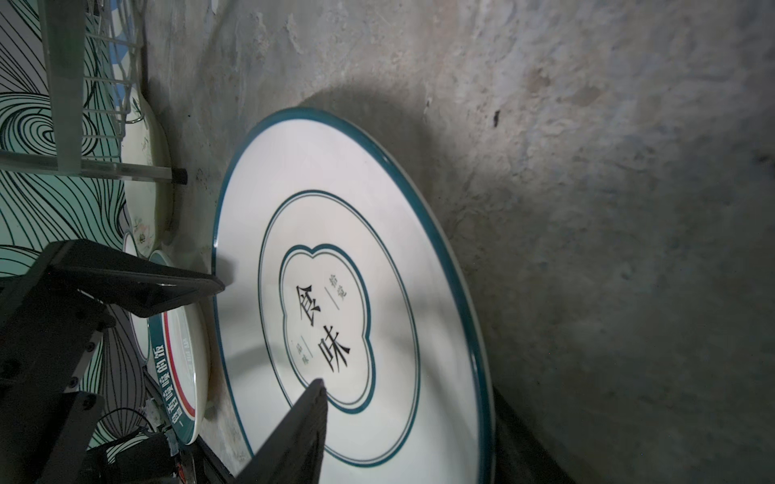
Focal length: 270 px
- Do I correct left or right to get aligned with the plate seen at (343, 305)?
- Left.
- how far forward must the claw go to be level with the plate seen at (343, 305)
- 1.7 in.
